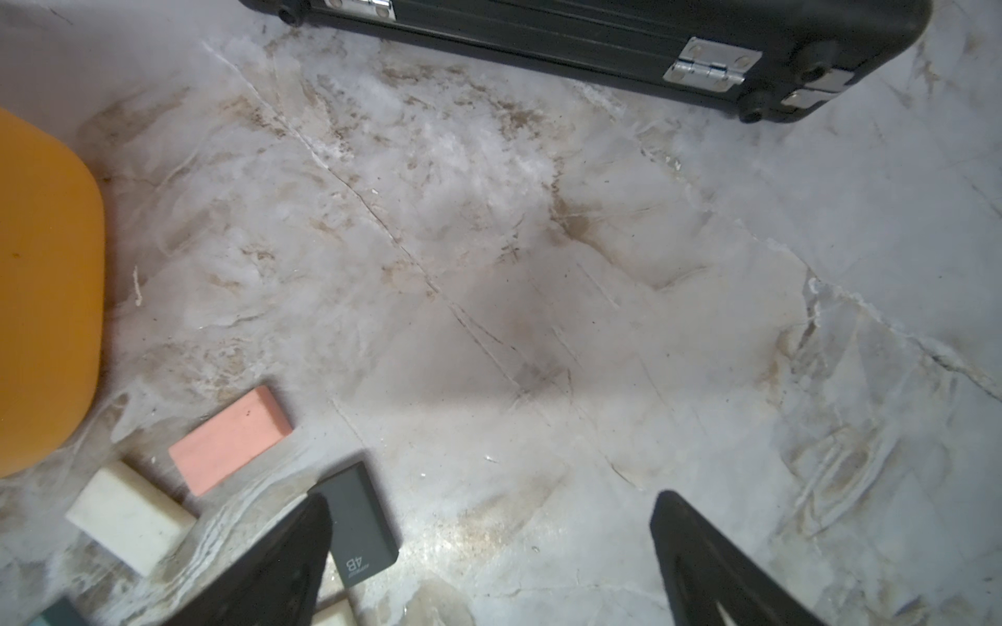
How far does the camera sit from the white eraser at 123,512 in inches? Number only.
6.0
Need the white eraser at 123,512's length. I need it in inches. Number only.
1.8
Estimate how far the pink eraser at 248,426 lies from the dark eraser at 363,544 in the physical scene. I need it in inches. Number only.
2.8
What's the actual width across the pink eraser at 248,426 in inches? Number only.
1.0
